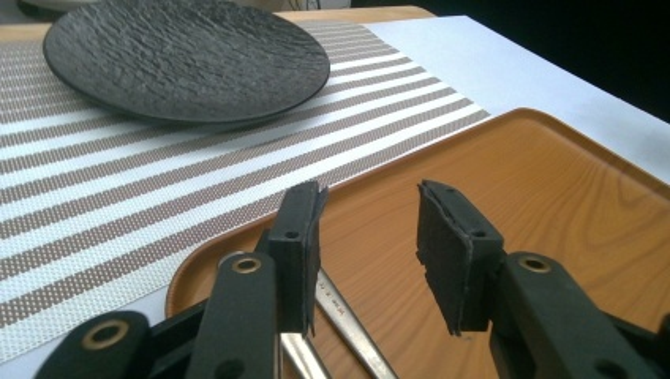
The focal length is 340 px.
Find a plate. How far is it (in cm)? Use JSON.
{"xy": [185, 60], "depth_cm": 28.0}
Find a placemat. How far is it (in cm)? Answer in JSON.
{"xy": [127, 188], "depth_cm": 19.0}
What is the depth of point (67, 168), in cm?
19.1
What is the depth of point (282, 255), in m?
0.077
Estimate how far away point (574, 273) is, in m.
0.213
